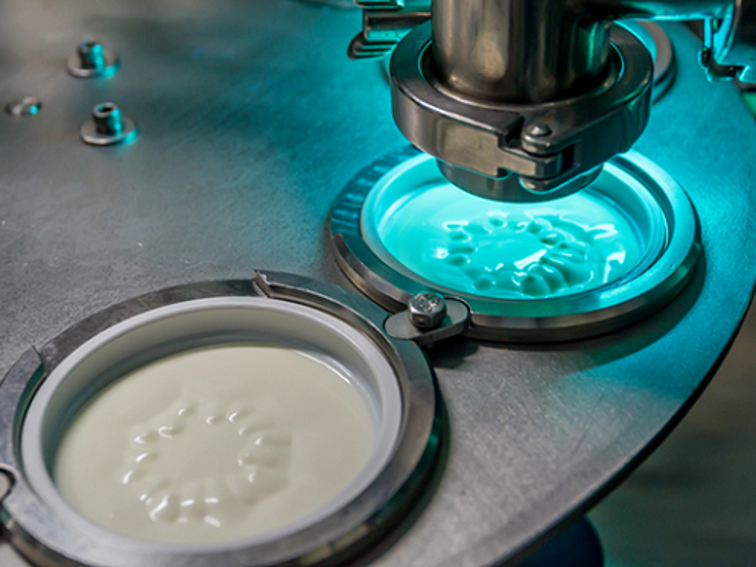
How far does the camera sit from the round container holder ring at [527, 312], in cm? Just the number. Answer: 43.6
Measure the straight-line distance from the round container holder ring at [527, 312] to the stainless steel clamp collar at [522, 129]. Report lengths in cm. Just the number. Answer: 6.4
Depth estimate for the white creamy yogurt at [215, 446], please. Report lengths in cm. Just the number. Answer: 41.8
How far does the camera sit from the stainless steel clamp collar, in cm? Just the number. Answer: 40.5
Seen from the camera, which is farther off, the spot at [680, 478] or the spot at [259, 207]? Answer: spot at [680, 478]
